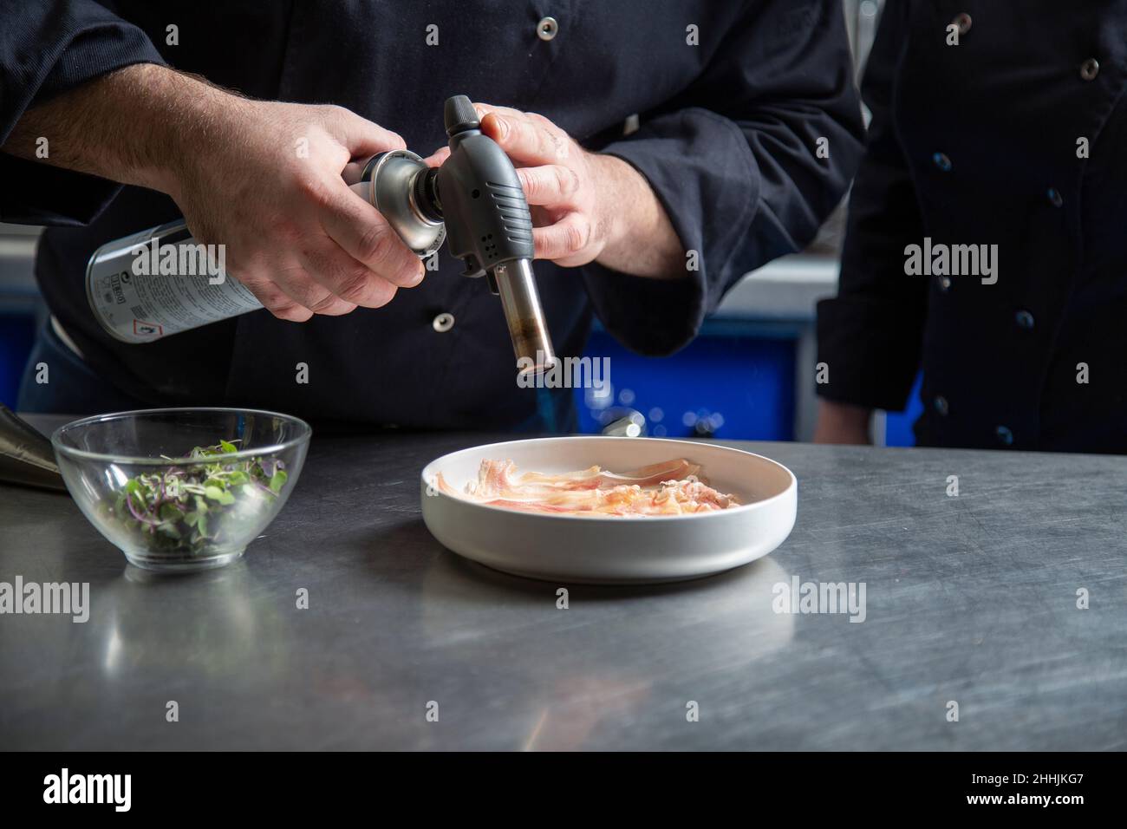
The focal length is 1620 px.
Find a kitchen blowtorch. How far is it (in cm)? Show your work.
Location: (407, 203)
Opposite edges: (89, 291), (529, 213)
Size in the image = √((529 - 89)² + (291 - 213)²) = 447 px
True size ≈ 25.9 cm
Distance = focal length · true size / size in the image = 1620 · 25.9 / 447 = 93.9 cm
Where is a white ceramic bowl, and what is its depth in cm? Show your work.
Location: (609, 531)
Opposite edges: (424, 514), (792, 514)
Size in the image = 792 - 424 = 368 px
True size ≈ 20.5 cm
Distance = focal length · true size / size in the image = 1620 · 20.5 / 368 = 90.2 cm
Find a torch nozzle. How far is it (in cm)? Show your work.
Location: (524, 316)
Opposite edges: (510, 261), (539, 371)
Size in the image = √((539 - 510)² + (371 - 261)²) = 114 px
True size ≈ 6.5 cm
Distance = focal length · true size / size in the image = 1620 · 6.5 / 114 = 92.4 cm
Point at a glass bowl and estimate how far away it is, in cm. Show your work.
Location: (181, 480)
Opposite edges: (67, 483), (296, 476)
Size in the image = √((296 - 67)² + (483 - 476)²) = 229 px
True size ≈ 13.0 cm
Distance = focal length · true size / size in the image = 1620 · 13.0 / 229 = 92.0 cm
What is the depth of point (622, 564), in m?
0.884
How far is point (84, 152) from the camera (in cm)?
106.6
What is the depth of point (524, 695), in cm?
78.6
